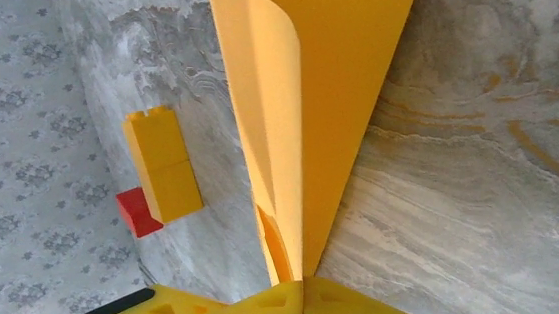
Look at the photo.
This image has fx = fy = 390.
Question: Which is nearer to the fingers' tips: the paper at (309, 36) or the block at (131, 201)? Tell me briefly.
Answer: The answer is the paper.

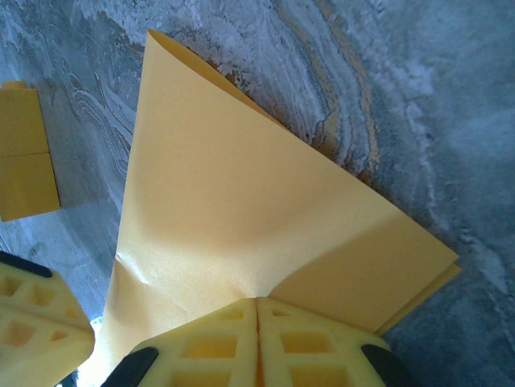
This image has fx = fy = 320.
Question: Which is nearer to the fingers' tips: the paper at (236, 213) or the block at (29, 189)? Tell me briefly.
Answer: The answer is the paper.

